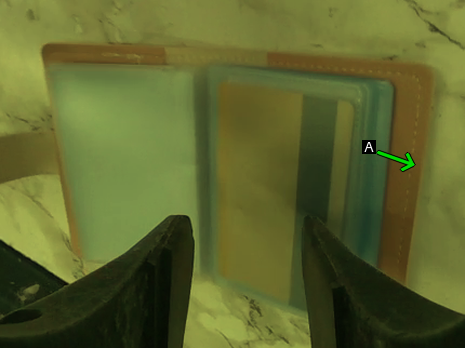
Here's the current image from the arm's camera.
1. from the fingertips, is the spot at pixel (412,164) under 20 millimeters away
nope
